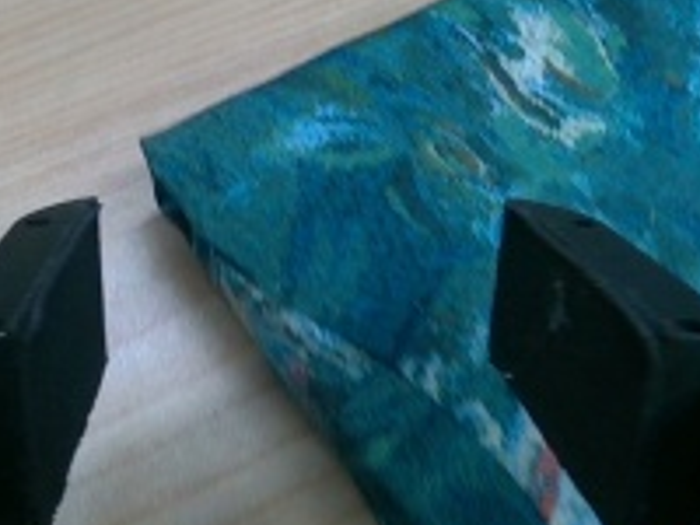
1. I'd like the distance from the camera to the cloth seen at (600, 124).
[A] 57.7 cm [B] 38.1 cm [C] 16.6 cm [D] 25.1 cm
[C] 16.6 cm
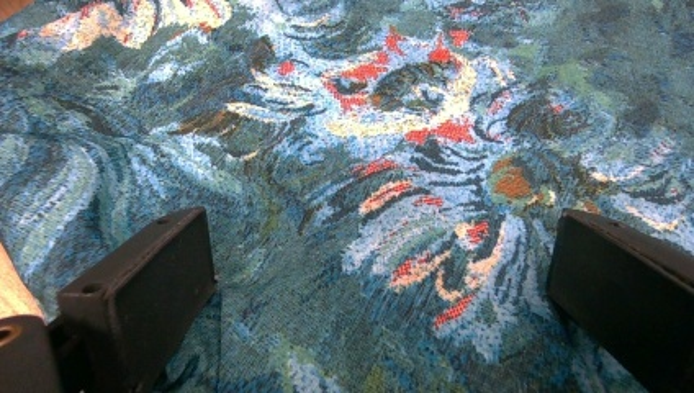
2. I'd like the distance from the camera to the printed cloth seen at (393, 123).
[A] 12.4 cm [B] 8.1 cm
[A] 12.4 cm
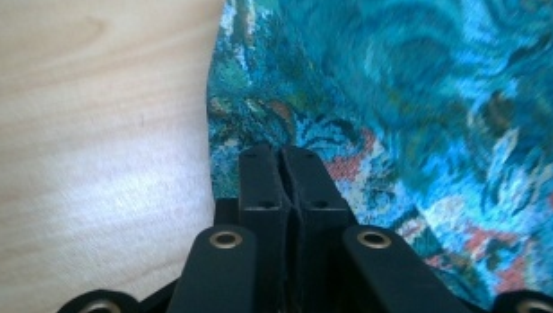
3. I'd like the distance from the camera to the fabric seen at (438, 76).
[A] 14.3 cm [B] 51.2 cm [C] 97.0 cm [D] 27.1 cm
[A] 14.3 cm
